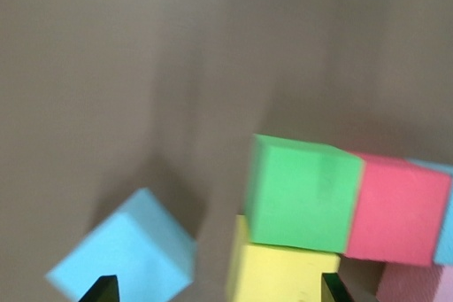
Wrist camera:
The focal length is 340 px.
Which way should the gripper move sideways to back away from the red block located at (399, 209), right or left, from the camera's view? left
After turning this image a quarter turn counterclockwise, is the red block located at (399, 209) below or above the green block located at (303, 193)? above
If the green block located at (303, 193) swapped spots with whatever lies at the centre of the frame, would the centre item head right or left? right
